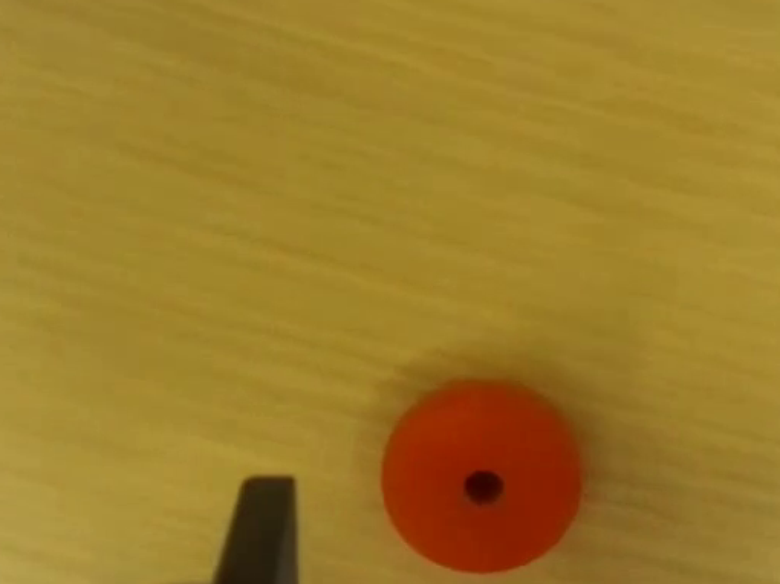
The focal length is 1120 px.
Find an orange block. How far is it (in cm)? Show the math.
Pixel: (482, 456)
Edge pixels: (381, 476), (583, 476)
Size in the image = 583 - 381 = 202 px
Actual size ~ 3.8 cm
Distance = focal length * actual size / size in the image = 1120 * 3.8 / 202 = 21.1 cm
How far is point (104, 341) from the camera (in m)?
0.213
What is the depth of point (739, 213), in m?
0.199
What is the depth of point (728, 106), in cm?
19.3
